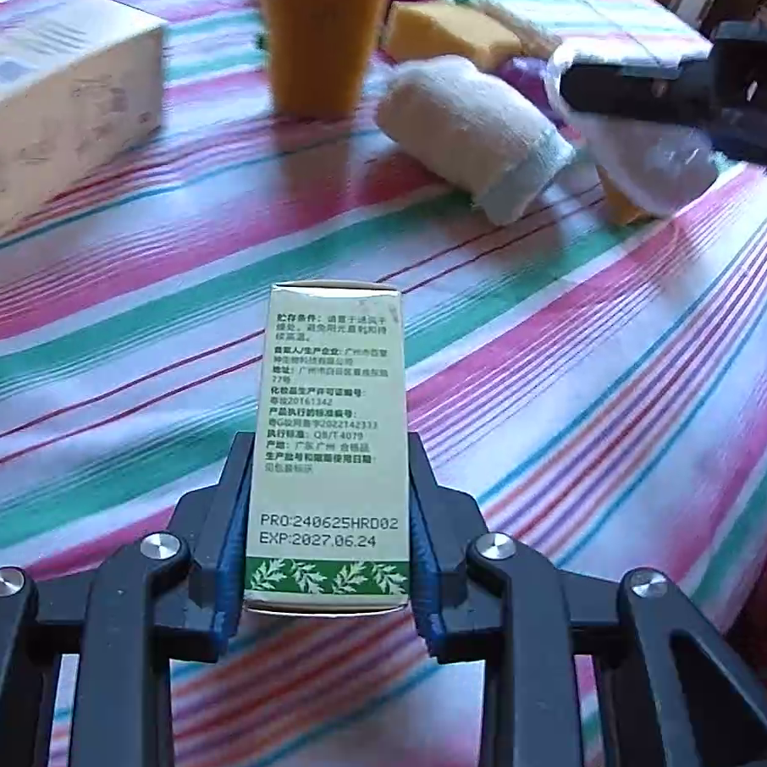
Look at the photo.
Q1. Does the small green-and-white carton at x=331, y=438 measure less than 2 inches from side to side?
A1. yes

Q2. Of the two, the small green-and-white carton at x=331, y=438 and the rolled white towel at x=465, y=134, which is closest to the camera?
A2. the small green-and-white carton

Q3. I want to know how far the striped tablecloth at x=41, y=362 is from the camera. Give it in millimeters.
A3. 138 millimeters

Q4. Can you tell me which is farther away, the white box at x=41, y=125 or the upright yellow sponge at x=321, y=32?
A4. the upright yellow sponge

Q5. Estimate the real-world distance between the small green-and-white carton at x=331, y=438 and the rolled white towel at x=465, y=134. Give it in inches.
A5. 5.3 inches

